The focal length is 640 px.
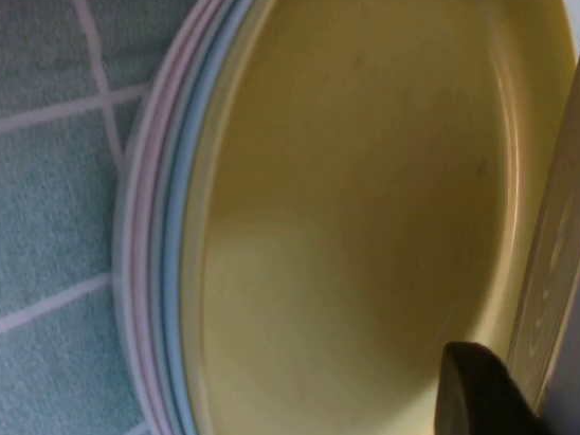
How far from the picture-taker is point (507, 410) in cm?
8.8

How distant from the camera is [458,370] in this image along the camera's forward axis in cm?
10.3

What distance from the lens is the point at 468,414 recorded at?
89mm

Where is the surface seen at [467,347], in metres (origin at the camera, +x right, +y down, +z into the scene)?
(0.030, 0.022, 0.111)

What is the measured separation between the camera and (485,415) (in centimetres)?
8.7

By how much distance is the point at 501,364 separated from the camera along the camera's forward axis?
0.104 metres

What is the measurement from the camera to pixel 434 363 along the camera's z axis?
18.8 cm

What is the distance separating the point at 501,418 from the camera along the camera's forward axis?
0.086m

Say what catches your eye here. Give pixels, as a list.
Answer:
- yellow plate (357, 234)

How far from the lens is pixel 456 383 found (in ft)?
0.332
